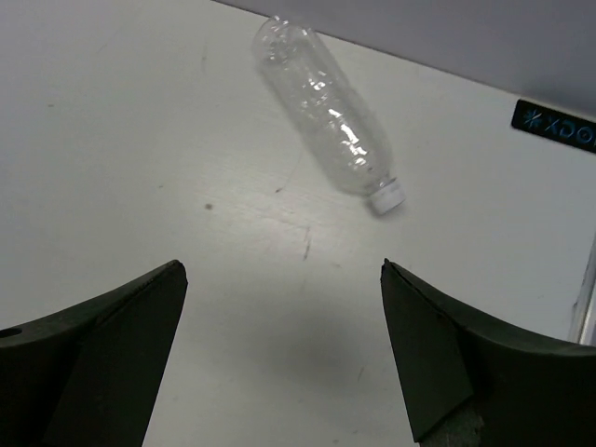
[request] Distance of the surface at column 191, row 219 from the lens?
[reply] 0.377 meters
[request] How far away does the surface at column 446, row 202 sit from the point where this was shot?
[reply] 0.375 meters
[request] Let me know the depth of the surface at column 208, row 205.
[reply] 0.378 meters
[request] Is it the case that the surface at column 465, row 393 is closer to the camera than the surface at column 67, row 246? Return a boolean.
[reply] True
[request] Give me the range from the camera to the surface at column 571, row 48.
[reply] 0.311 meters
[request] Let me know the depth of the surface at column 350, row 69.
[reply] 0.387 meters
